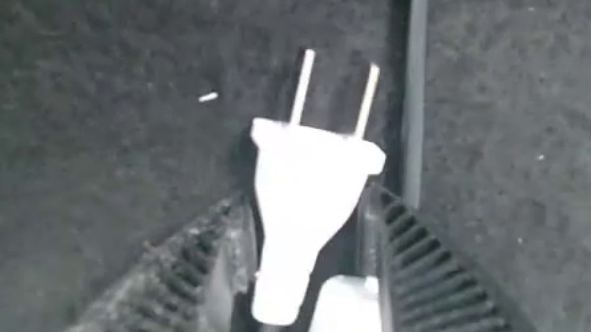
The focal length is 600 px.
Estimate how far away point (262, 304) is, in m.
0.116
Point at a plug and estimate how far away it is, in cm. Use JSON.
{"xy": [311, 174], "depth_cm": 11.1}
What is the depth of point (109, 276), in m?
0.116
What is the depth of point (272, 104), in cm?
11.4
